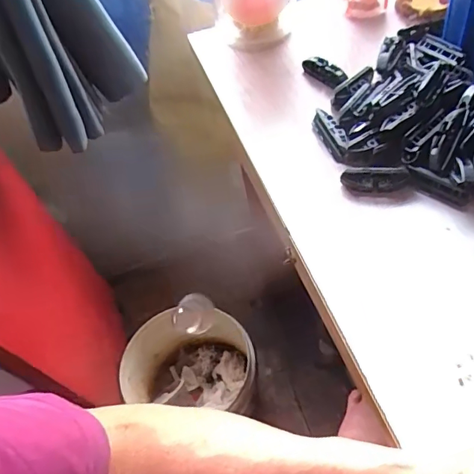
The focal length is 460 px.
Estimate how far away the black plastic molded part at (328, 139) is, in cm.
52.0
